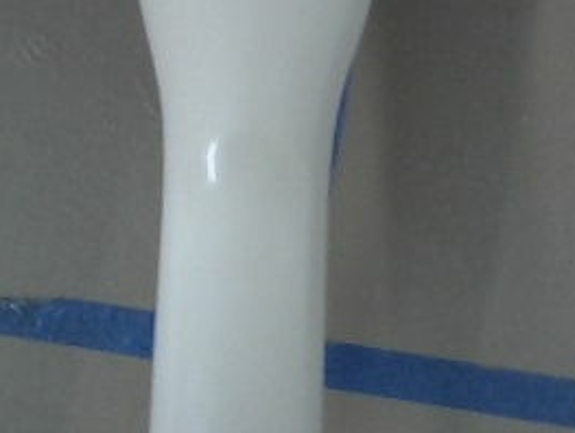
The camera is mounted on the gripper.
The picture puts the surface at (167, 71) at a depth of 13.7 centimeters.
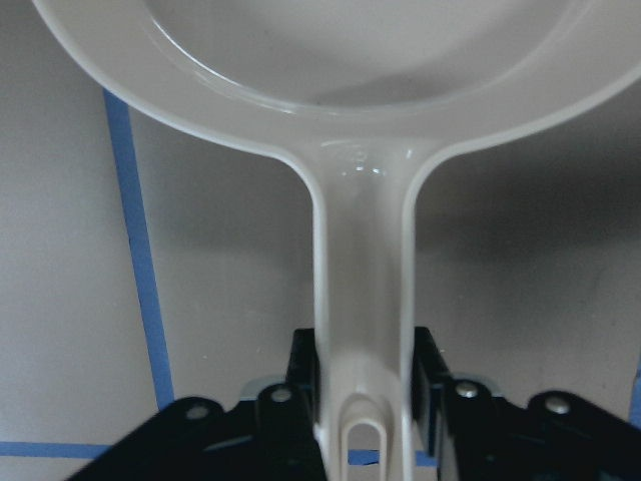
The picture puts the surface at (310, 245) at a depth of 21.0 centimeters.
